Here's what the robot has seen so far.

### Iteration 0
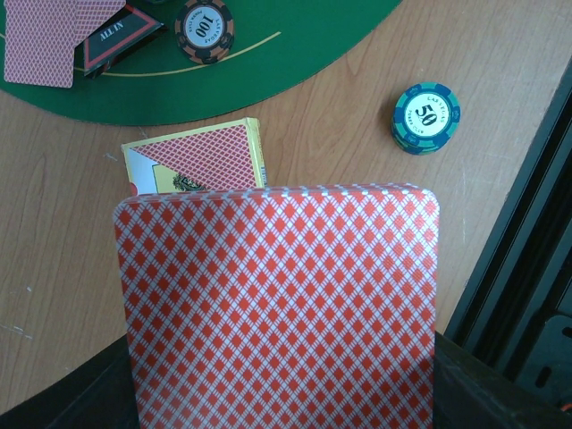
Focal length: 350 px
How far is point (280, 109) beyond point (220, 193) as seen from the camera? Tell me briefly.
By about 6.9 inches.

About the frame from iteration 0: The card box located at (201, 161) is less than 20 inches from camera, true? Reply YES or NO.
YES


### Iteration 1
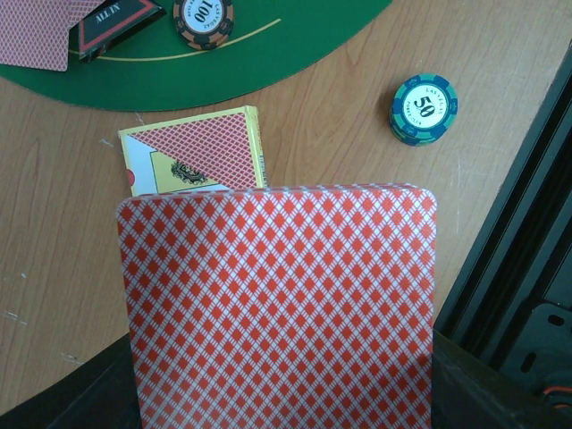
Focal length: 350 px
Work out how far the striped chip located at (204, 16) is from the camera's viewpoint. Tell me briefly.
Its depth is about 9.0 inches.

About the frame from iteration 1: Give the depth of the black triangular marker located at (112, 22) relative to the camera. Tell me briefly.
About 9.2 inches.


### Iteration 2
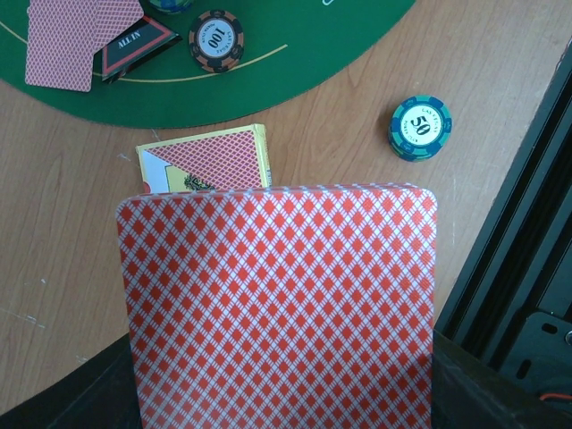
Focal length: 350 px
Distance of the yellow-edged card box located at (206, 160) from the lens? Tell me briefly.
About 9.8 inches from the camera.

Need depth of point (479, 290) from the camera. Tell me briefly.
It's roughly 11.0 inches from the lens.


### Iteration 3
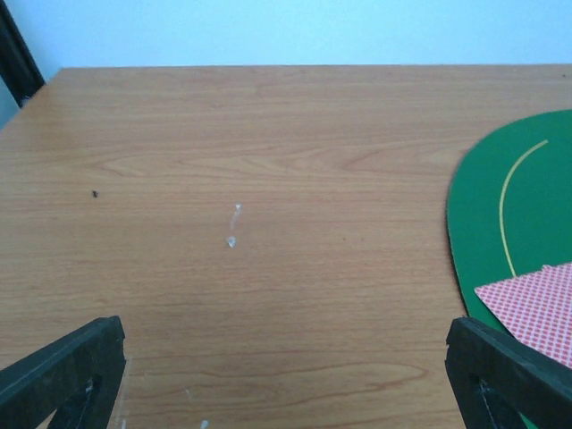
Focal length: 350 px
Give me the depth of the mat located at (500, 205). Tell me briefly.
10.1 inches from the camera.

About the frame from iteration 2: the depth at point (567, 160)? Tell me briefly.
Roughly 10.0 inches.

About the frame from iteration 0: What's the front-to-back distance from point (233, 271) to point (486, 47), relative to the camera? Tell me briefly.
That's about 6.2 inches.

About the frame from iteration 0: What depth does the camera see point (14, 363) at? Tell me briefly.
It's 11.3 inches away.

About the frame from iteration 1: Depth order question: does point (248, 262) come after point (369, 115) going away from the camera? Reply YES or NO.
NO

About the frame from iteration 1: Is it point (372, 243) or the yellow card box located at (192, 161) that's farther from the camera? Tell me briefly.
That would be the yellow card box located at (192, 161).

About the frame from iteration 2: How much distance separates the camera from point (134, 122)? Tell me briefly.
About 10.7 inches.

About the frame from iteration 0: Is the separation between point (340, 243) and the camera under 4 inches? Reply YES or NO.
YES

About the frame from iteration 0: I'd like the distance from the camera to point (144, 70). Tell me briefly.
The camera is 9.8 inches from point (144, 70).

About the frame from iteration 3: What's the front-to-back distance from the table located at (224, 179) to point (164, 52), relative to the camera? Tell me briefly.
5.4 inches farther.

